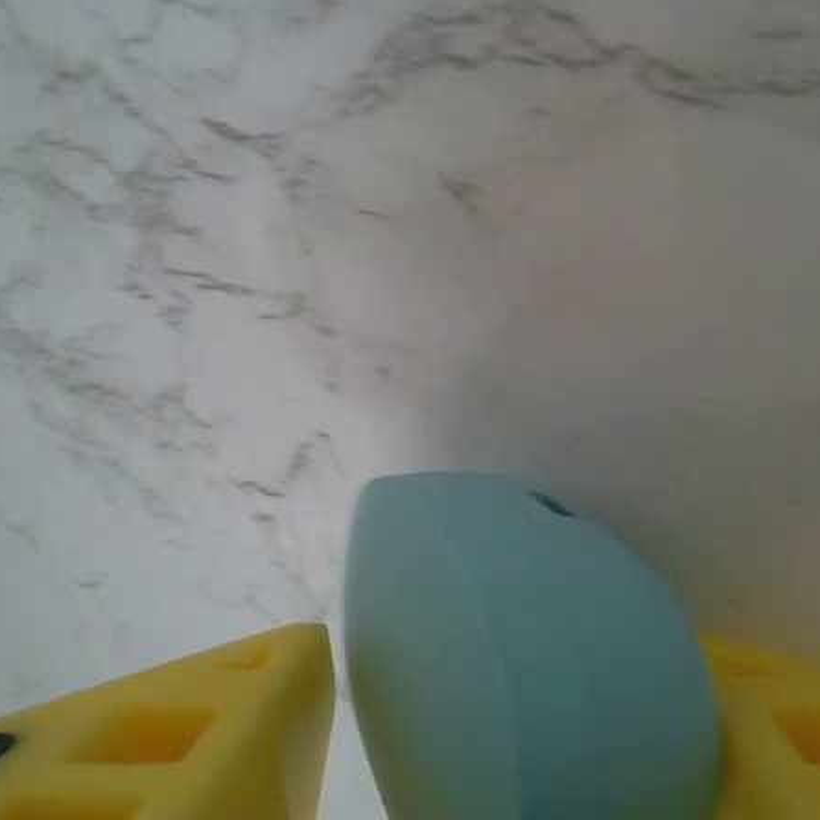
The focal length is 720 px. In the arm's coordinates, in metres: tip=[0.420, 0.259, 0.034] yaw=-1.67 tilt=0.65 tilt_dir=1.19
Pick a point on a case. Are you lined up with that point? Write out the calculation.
Case: at (520, 636)
Spot straight below the gripper: (502, 651)
Gap right in the image ≈ 0.014 m
Gap up in the image ≈ 0.018 m
Image right, in the arm's axes = (cos(yaw), sin(yaw)) = (cos(-1.67), sin(-1.67)) = (-0.099, -0.995)
Image up, in the arm's axes = (-sin(yaw), cos(yaw)) = (0.995, -0.099)
Move = gap right × image right + gap up × image up = 0.014 × (-0.099, -0.995) + 0.018 × (0.995, -0.099) = (0.017, -0.016) m
New position = tip + move = (0.420, 0.259) + (0.017, -0.016) = (0.437, 0.243) m
Length of the move = √(0.017² + (-0.016)²) = 0.023 m
Lined up (within 0.02 m)? 0.023 ≥ 0.02, so no
